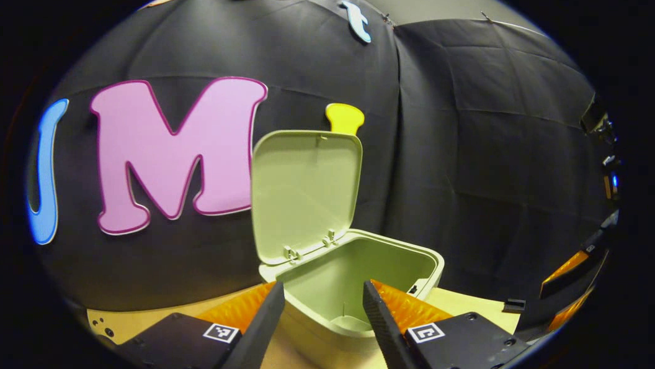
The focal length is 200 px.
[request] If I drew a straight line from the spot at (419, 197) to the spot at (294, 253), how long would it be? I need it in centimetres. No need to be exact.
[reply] Approximately 66 centimetres.
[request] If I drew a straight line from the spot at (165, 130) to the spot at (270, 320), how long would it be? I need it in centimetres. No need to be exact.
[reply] Approximately 35 centimetres.
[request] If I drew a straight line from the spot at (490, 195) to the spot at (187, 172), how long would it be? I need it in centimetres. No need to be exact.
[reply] Approximately 94 centimetres.
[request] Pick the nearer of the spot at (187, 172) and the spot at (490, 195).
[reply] The spot at (187, 172).
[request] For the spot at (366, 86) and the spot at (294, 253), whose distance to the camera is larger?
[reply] The spot at (366, 86).
